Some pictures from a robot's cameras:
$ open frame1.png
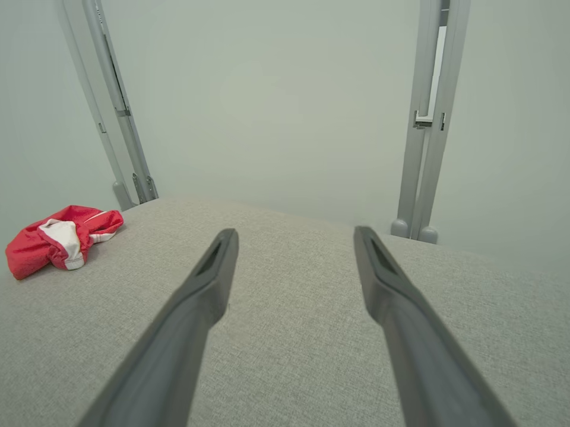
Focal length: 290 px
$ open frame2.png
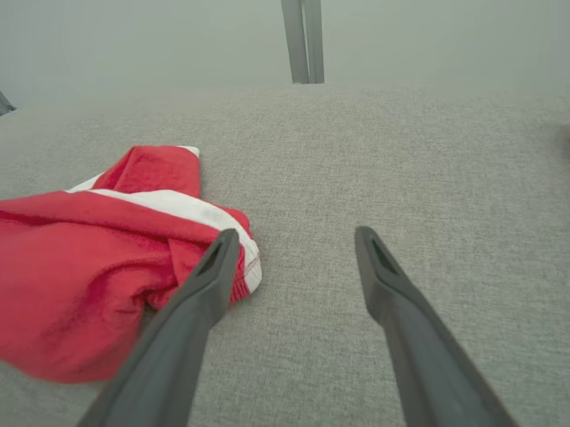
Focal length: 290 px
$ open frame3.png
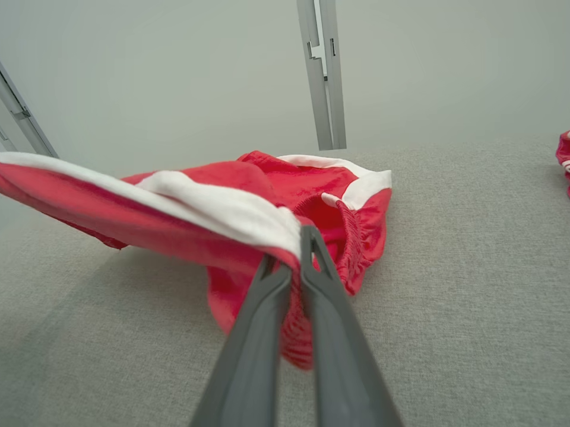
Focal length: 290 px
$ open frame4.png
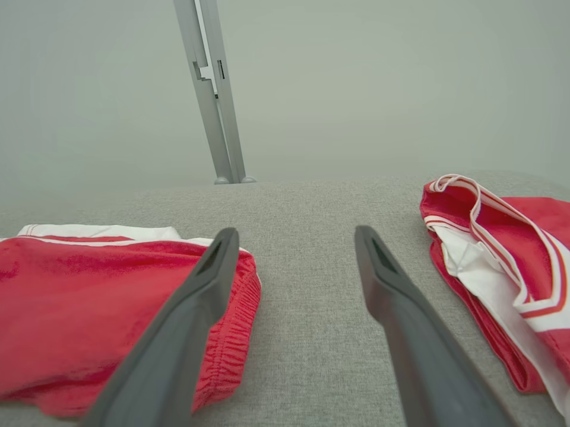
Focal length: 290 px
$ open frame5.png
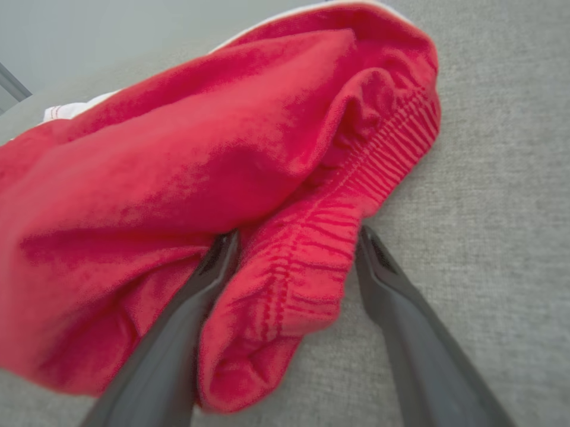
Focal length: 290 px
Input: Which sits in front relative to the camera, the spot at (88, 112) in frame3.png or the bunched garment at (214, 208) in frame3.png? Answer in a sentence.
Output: The closer one is the bunched garment at (214, 208) in frame3.png.
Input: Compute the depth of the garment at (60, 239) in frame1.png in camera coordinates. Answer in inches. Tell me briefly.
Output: Around 16.1 inches.
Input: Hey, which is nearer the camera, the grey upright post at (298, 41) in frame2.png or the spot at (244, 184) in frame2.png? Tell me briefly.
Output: The spot at (244, 184) in frame2.png, I think.
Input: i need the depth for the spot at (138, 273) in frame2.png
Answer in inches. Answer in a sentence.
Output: It's roughly 5.6 inches from the lens.
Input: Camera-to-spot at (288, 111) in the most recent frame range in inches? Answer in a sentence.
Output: It's 3.5 inches away.
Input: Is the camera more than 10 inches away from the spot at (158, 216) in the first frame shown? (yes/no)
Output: yes
